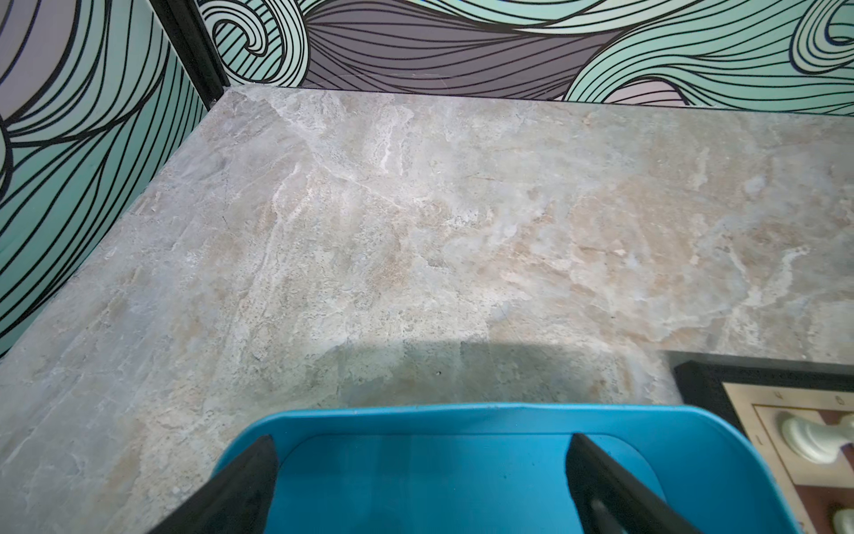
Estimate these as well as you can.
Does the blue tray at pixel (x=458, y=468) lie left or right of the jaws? Right.
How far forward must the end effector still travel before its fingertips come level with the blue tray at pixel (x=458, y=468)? Approx. 2.9 cm.
